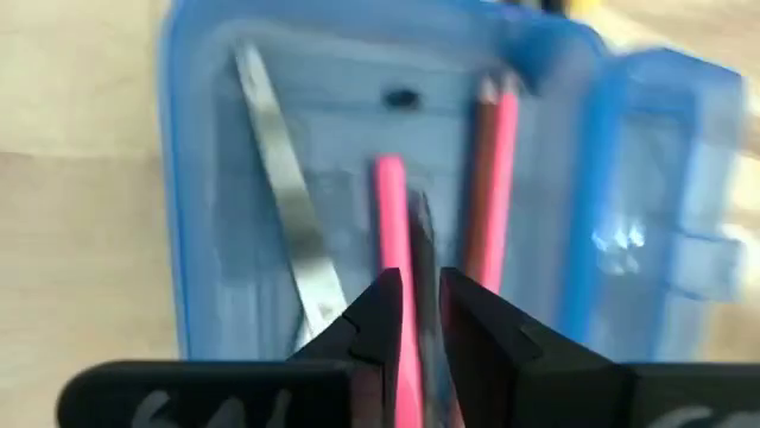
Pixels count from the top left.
### The distance from the gripper fingertips to the pink pen at <391, 196> is what?
A) 3.7 centimeters B) 5.7 centimeters
A

### what's the forward distance to the blue box at <196, 178> from the fingertips along the tool axis
1.4 centimeters

### What's the planar correction from the current tool axis to the blue box at <196, 178>?
A) left by 6.6 centimeters, then down by 2.6 centimeters B) right by 6.6 centimeters, then up by 2.6 centimeters C) right by 6.6 centimeters, then down by 2.6 centimeters D) left by 6.6 centimeters, then up by 2.6 centimeters
D

